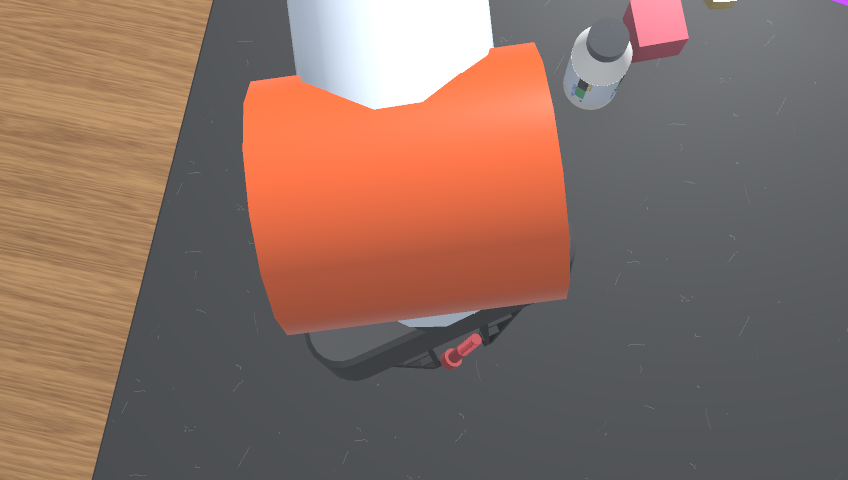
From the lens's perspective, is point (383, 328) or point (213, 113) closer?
point (383, 328)

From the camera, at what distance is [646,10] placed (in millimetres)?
789

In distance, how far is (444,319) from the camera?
0.366m

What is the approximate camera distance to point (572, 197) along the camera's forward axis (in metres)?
0.810

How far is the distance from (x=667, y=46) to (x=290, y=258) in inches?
23.07

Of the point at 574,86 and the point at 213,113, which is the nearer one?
the point at 574,86

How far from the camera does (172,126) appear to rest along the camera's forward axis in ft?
5.756

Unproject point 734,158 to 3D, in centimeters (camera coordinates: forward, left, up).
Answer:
(80.8, -25.7, 6.8)

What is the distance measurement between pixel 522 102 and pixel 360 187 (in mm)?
53

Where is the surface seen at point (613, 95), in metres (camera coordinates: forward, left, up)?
(0.803, -0.156, 0.119)

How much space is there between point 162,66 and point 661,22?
1198 mm

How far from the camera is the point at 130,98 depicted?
1766mm

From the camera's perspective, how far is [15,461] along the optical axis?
5.516 feet

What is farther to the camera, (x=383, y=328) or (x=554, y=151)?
(x=383, y=328)

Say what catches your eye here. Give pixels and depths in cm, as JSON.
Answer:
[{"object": "bottle", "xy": [598, 64], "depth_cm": 72.7}]

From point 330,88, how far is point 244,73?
1.866 feet

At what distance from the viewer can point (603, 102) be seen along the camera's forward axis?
0.804 m

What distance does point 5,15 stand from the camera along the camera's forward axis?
1.800 meters
